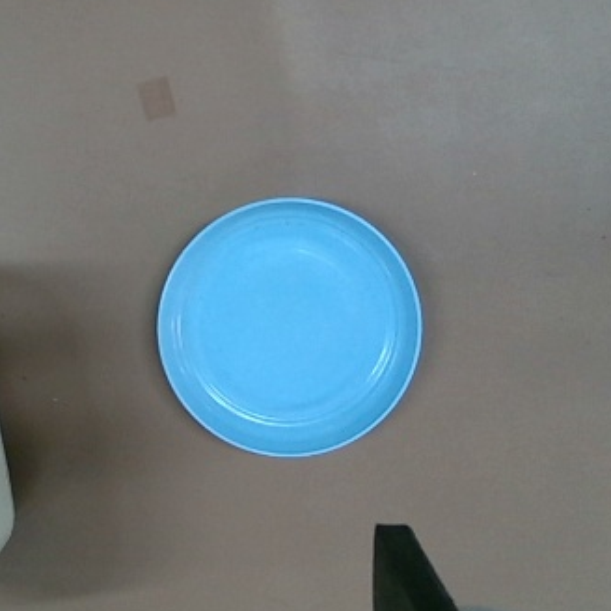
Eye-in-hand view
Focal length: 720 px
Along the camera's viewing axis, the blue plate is 21.9 inches out.
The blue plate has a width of 7.8 inches.
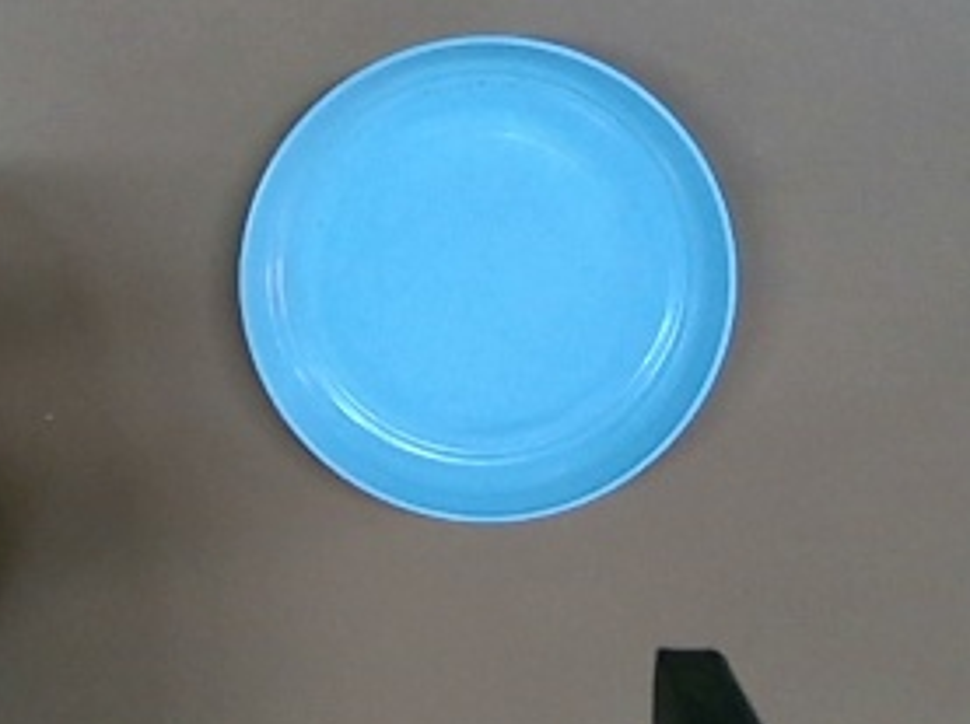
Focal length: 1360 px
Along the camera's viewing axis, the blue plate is 21.9 inches out.
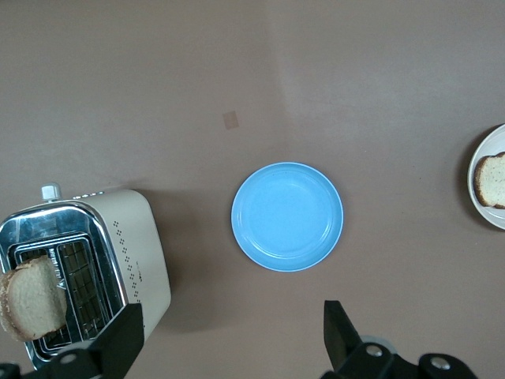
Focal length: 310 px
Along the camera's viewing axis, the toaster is 15.5 inches out.
